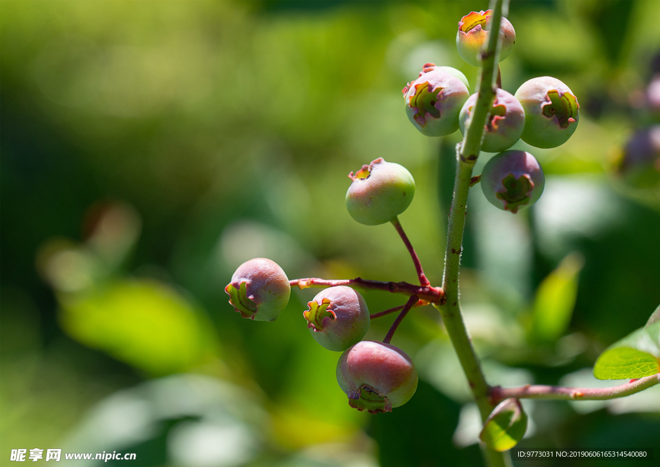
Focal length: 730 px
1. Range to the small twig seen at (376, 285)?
109 mm
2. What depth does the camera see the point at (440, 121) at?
108 mm
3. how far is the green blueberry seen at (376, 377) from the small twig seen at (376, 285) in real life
14 mm
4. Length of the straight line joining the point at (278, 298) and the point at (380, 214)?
21 mm
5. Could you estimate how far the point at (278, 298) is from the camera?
111 mm
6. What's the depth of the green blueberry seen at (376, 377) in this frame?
103 mm
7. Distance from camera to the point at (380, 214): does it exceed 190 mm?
no
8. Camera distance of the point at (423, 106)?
109 mm
